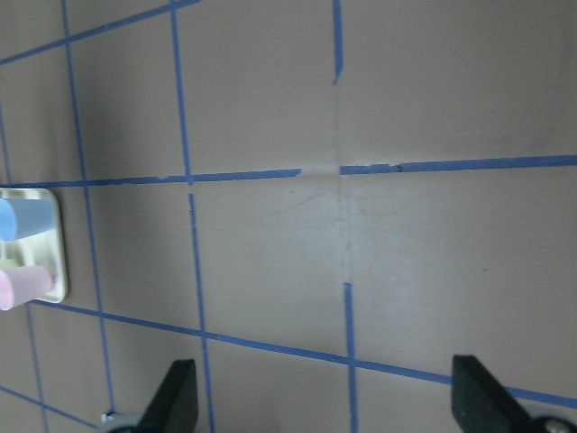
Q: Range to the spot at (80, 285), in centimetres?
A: Somewhere near 77.9 centimetres.
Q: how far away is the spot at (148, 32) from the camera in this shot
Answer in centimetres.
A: About 61.3 centimetres from the camera.
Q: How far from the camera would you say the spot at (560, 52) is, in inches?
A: It's about 14.9 inches away.
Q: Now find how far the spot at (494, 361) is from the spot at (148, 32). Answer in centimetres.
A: roughly 62.3 centimetres
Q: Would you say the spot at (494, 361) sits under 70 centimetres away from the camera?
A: Yes.
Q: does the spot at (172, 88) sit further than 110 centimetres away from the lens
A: No.
